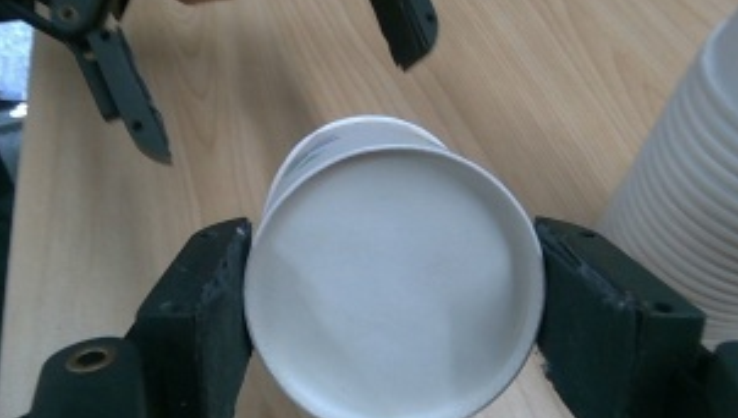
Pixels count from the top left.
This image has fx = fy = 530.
what's the real distance the point at 91,145 to the point at 597,209 -> Between the point at 91,145 and the point at 597,209, the distance is 255 millimetres.
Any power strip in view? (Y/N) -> N.
From this vantage point, how far off is the point at 353,165? -> The distance from the camera to the point at 353,165 is 85 millimetres.
